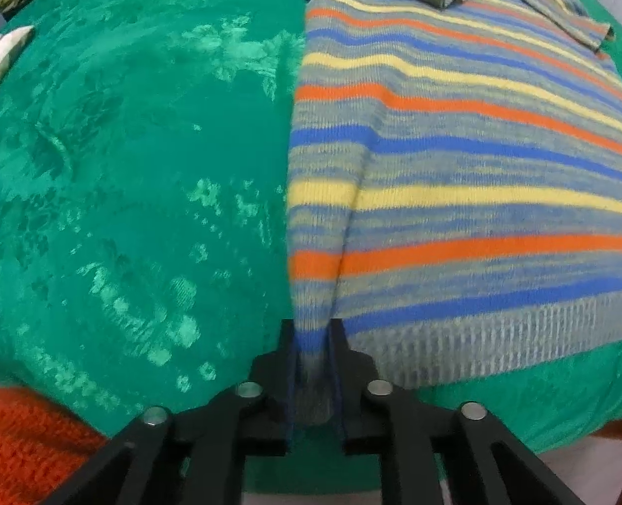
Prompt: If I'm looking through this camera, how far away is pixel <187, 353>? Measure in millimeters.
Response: 116 mm

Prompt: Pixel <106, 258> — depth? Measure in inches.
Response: 5.1 in

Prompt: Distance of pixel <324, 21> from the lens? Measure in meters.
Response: 0.167 m

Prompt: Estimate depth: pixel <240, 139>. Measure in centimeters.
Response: 14.6 cm

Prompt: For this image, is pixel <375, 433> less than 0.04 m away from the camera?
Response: nope

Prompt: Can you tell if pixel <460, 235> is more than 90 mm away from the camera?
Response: yep

